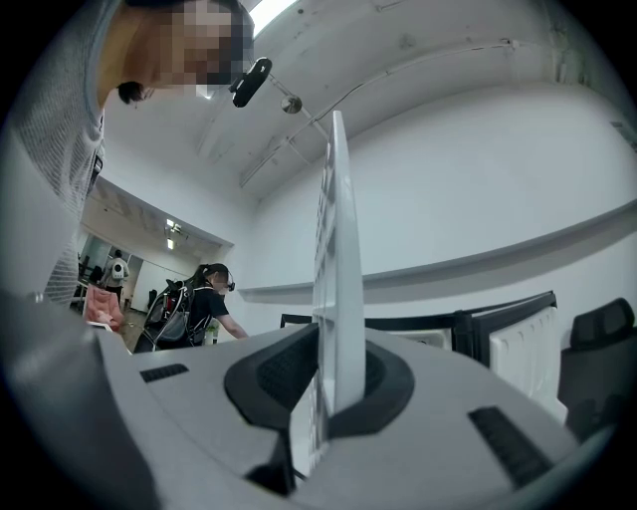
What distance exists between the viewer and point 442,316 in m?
0.182

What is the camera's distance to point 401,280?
0.807 metres

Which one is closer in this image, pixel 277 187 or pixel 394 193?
pixel 394 193

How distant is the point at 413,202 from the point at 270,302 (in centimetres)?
162.8

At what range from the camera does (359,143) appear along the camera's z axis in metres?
1.362

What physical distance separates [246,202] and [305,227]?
175.1cm

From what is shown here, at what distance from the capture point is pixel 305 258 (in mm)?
1260

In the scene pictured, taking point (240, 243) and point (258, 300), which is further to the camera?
point (240, 243)

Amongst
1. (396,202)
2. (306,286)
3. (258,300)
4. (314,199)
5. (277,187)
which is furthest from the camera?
(277,187)

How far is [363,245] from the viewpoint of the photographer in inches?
36.65

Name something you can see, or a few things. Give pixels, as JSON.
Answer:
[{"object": "shelf", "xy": [332, 250]}]

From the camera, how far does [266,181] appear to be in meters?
2.337

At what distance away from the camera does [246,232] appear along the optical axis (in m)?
2.394

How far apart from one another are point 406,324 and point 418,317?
23 mm

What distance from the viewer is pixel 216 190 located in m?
2.059

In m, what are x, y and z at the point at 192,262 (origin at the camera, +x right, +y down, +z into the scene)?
(-4.850, 0.415, 4.672)

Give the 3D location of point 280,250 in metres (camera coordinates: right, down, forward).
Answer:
(-0.429, -0.011, 1.564)

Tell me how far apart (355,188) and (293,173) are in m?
1.418
